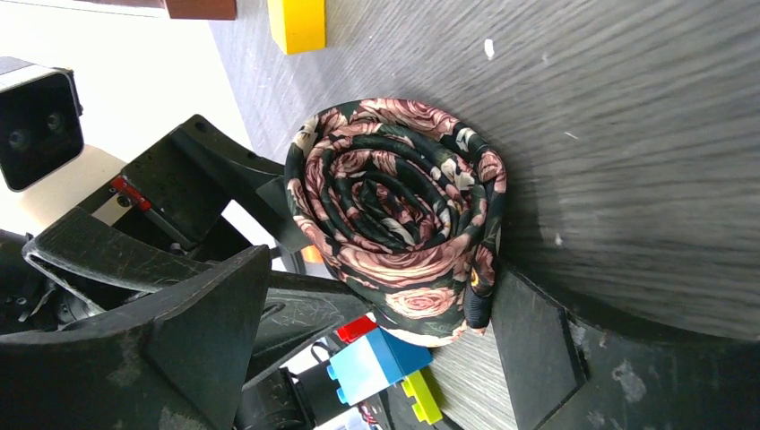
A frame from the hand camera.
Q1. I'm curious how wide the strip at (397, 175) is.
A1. ~7.2 centimetres

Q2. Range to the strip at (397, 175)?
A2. ~14.8 centimetres

